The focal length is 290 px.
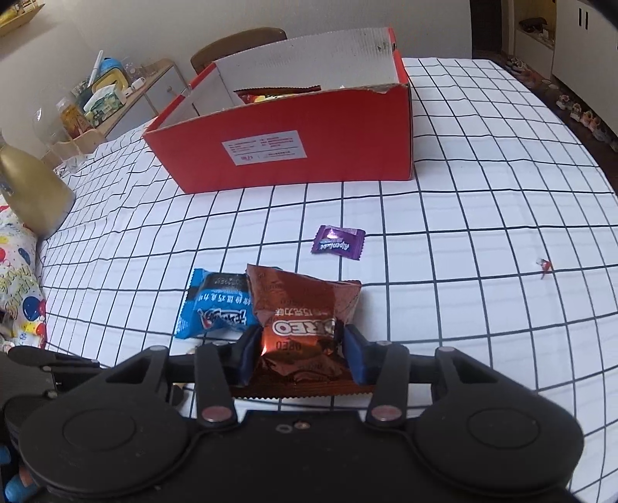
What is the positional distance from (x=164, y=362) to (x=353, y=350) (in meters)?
0.070

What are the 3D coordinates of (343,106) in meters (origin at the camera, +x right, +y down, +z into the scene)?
(0.032, -0.125, 0.203)

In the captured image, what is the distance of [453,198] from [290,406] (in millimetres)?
227

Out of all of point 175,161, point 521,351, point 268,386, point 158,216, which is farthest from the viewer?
point 158,216

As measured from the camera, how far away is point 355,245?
241 mm

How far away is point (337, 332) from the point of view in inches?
5.15

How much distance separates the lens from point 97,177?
20.38 inches

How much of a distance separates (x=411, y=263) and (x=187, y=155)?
0.834 feet

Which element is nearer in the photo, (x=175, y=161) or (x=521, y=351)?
(x=521, y=351)

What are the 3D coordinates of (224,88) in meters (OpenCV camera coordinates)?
(-0.128, -0.290, 0.400)

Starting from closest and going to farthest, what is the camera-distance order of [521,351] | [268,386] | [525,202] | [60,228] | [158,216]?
[268,386] < [521,351] < [525,202] < [158,216] < [60,228]

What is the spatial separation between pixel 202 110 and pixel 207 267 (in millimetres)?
244

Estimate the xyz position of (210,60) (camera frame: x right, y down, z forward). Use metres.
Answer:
(-0.384, -0.848, 0.938)

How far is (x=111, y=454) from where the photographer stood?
37 millimetres

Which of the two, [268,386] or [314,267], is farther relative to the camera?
[314,267]

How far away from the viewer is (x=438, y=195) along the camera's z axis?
0.247 metres

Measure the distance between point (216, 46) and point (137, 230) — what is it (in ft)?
3.266

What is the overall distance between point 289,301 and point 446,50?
1.322 meters

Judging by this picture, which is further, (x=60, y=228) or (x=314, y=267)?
(x=60, y=228)

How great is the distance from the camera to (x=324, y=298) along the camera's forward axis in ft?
0.494

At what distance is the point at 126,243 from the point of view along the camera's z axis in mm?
342

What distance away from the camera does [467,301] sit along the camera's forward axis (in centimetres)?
19.0

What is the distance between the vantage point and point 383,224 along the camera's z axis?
0.247 meters
